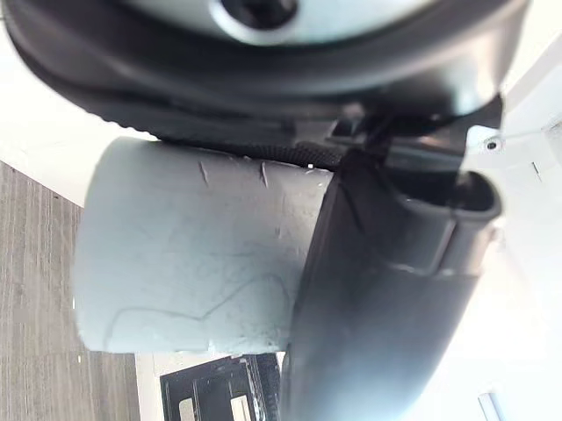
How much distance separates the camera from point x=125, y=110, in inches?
2.3
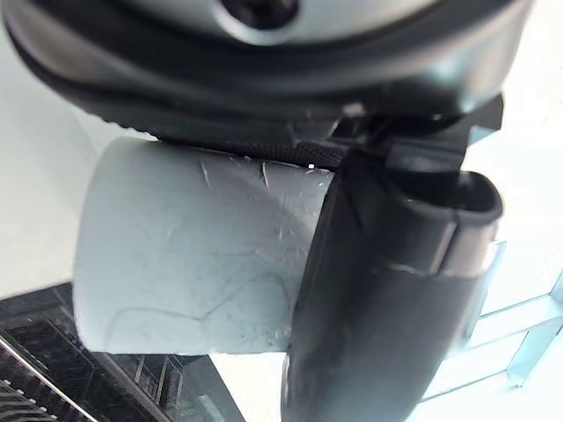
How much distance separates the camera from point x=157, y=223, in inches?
3.1
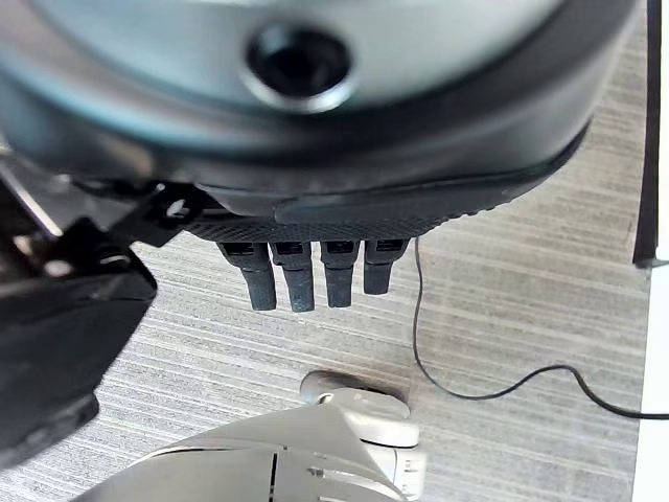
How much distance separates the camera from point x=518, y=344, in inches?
22.7
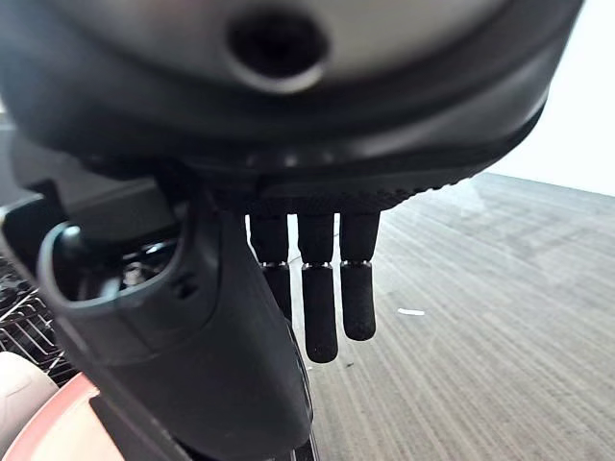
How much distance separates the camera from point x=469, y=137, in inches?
2.2
